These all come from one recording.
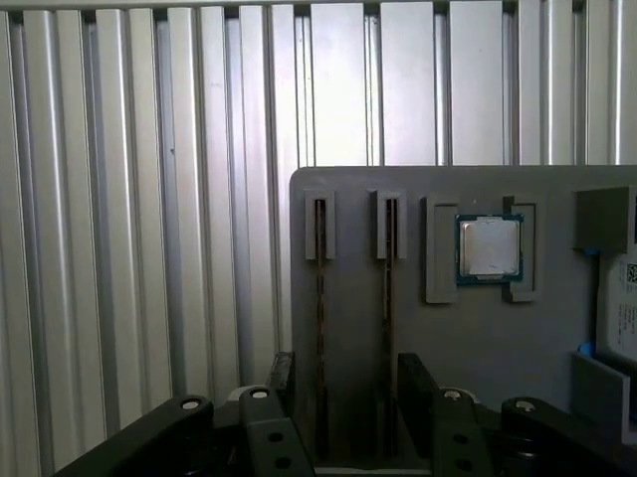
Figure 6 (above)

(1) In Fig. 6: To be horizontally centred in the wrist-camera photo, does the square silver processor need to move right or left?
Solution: left
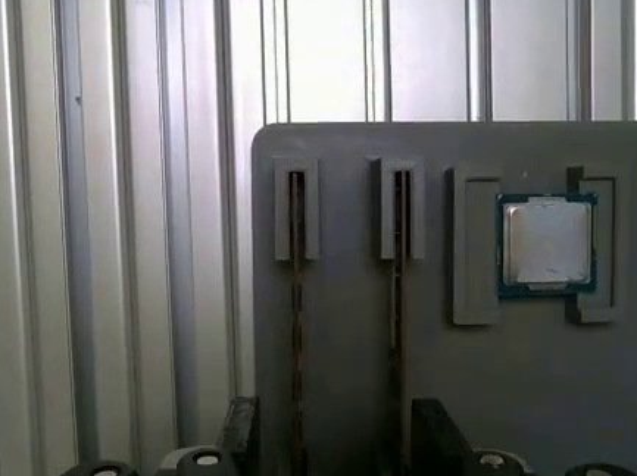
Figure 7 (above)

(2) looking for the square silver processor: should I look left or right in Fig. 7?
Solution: right
